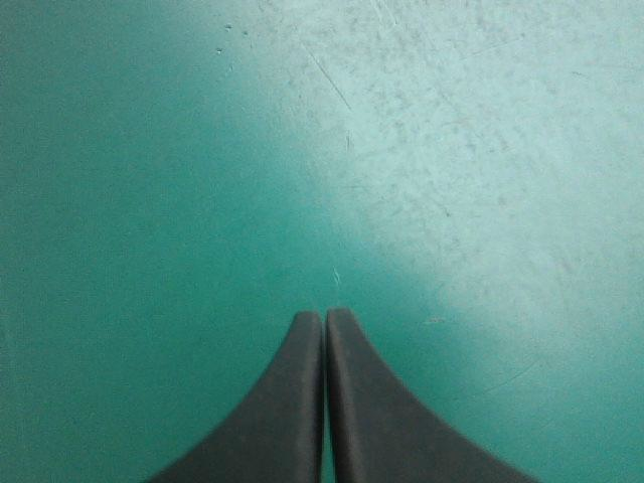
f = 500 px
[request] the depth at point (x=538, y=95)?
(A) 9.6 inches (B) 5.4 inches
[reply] (A)
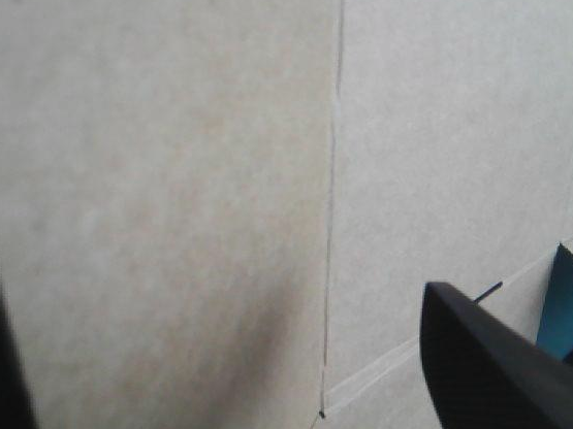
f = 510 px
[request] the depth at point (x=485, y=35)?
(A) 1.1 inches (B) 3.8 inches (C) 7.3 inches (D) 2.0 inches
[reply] (C)
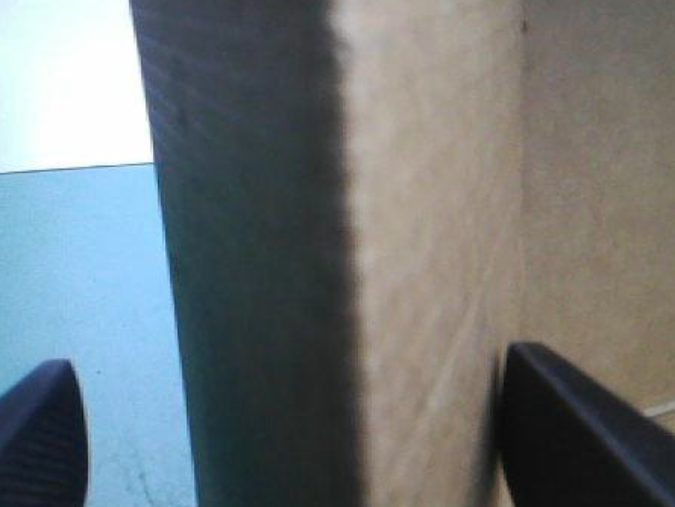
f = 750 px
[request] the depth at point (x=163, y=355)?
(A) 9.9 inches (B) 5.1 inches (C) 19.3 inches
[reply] (C)
